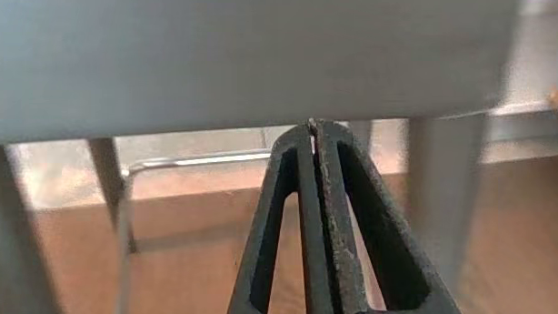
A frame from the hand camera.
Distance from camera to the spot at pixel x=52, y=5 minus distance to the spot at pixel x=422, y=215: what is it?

-0.131 m

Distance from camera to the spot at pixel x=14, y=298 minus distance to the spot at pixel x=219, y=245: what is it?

-0.546 m

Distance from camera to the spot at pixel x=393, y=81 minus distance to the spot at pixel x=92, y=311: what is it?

-0.545 m

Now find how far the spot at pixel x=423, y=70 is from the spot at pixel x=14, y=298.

0.337 m

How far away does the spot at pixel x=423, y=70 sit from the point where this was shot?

0.337 m

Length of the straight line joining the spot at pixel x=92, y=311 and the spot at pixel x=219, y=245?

0.226 m

